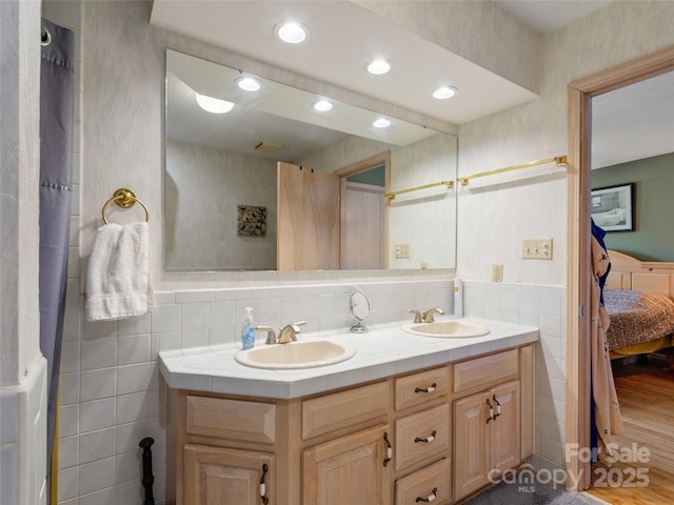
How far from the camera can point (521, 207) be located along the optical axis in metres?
2.08

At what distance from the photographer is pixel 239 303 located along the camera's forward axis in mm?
1607

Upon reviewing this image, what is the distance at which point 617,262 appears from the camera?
15.5ft

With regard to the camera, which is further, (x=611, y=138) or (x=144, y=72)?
(x=611, y=138)

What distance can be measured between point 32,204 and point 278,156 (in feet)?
4.39

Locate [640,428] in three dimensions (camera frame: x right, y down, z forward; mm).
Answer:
(2139, 1242, 2527)

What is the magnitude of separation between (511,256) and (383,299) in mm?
810

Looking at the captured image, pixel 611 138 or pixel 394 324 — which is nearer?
pixel 394 324

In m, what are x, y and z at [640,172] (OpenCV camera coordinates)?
(3.93, -1.04, 4.64)

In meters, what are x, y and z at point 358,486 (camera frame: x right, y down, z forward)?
(0.08, 0.85, 1.30)

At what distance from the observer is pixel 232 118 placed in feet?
5.49

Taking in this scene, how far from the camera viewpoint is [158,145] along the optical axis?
1477 mm

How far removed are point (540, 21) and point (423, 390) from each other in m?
2.00

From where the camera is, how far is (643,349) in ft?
12.0

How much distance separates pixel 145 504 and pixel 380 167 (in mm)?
1937

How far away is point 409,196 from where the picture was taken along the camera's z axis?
89.9 inches

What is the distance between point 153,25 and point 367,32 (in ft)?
2.86

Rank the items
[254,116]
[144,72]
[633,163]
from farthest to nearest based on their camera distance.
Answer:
[633,163] > [254,116] > [144,72]

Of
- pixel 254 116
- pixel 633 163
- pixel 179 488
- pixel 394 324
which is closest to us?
pixel 179 488

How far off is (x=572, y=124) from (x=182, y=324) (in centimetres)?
212

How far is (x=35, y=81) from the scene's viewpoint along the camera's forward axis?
1.79 ft

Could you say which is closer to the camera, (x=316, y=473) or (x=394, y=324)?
(x=316, y=473)

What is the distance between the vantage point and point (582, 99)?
6.09 feet
